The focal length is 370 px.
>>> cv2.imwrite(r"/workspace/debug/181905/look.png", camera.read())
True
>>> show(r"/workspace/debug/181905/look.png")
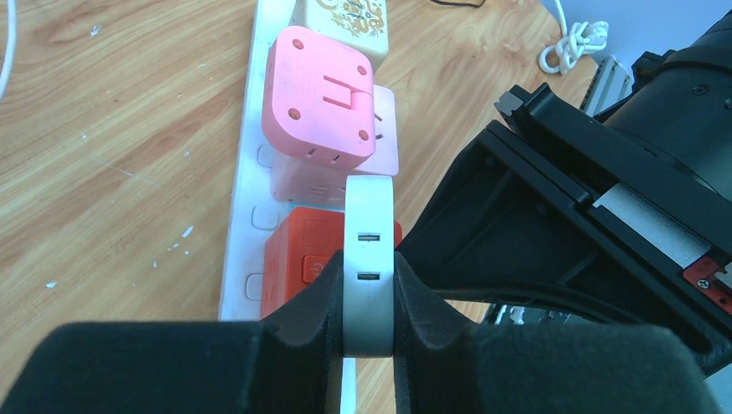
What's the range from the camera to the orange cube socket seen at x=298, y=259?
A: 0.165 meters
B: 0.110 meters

A

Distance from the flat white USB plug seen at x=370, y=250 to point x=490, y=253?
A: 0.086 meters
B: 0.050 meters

B

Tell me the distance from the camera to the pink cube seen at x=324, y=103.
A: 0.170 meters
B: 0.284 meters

A

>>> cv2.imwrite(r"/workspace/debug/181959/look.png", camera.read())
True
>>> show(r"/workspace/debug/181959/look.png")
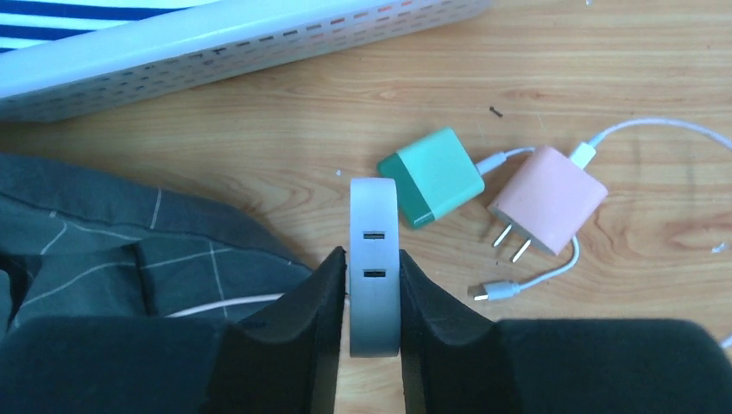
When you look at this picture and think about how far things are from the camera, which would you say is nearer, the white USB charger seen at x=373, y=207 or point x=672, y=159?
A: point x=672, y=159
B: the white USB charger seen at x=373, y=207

B

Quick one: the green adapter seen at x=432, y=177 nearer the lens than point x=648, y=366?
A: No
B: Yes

A

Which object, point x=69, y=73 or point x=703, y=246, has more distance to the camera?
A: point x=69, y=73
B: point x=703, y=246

B

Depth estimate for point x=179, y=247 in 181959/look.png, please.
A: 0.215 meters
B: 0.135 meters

A

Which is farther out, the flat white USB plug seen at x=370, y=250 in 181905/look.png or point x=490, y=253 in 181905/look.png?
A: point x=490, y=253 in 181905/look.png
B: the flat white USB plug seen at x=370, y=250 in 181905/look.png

A

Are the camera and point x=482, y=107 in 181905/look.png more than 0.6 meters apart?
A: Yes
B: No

B

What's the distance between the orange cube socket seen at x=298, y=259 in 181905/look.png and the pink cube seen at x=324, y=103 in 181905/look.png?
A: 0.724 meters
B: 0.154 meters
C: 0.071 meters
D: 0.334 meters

C

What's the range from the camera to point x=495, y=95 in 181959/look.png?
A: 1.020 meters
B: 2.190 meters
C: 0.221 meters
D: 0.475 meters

C

